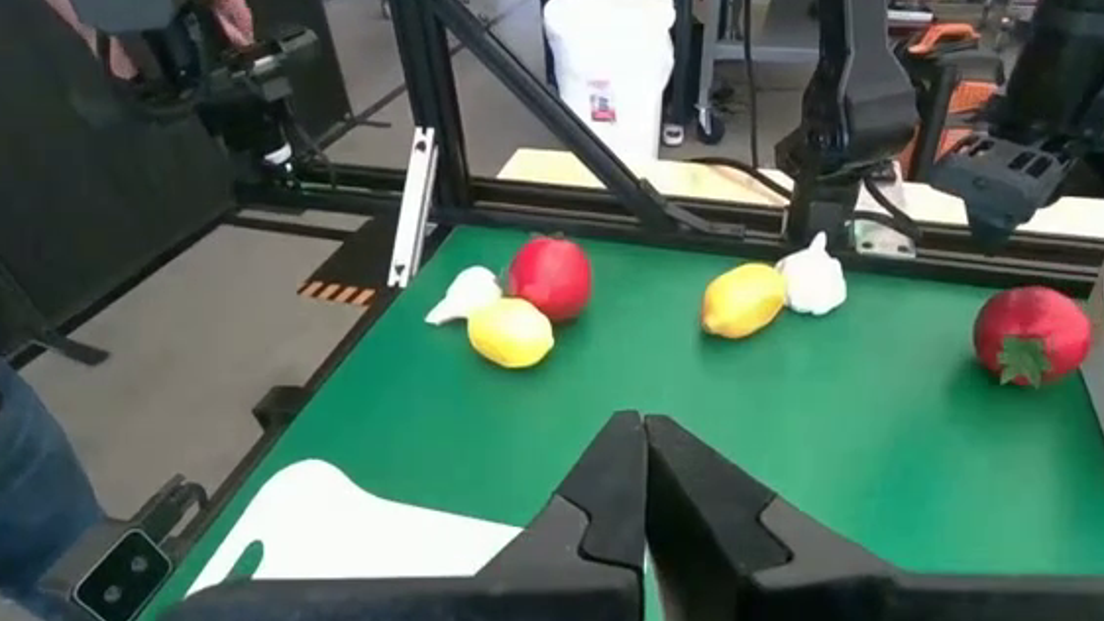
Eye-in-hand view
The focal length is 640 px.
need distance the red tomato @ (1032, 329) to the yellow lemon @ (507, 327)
36.3 centimeters
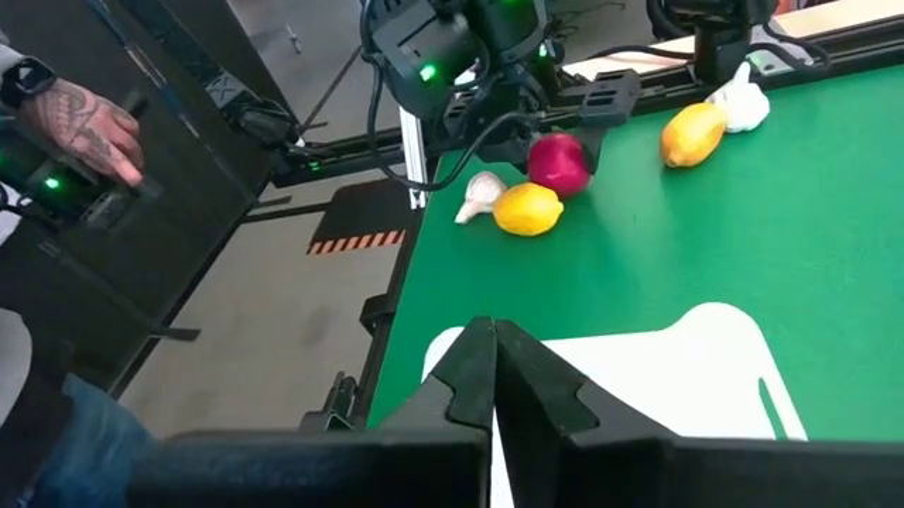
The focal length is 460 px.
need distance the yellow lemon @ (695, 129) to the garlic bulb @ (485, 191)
21.4 centimeters
